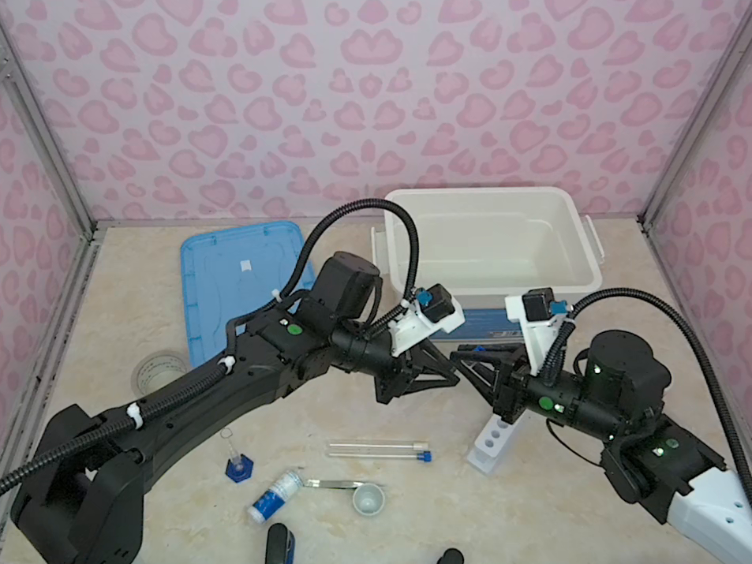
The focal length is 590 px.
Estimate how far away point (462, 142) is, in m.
1.13
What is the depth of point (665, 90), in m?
1.04
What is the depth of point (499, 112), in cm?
107.5
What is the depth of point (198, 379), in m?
0.53
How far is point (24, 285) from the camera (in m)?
1.05
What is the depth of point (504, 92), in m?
1.05
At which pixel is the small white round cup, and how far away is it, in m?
(368, 499), 0.855 m
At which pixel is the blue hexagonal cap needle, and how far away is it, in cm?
(237, 468), 88.9 cm
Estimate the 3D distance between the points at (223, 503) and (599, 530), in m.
0.54
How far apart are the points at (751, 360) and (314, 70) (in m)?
0.89
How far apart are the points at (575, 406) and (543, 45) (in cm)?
62.8
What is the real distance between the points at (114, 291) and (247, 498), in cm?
49.2
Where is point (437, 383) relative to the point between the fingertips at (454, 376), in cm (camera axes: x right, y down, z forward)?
-2.3, 0.7, -1.2
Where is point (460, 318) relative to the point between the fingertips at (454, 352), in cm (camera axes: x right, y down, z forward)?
-0.6, -4.8, -6.4
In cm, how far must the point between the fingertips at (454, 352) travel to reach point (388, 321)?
13.0
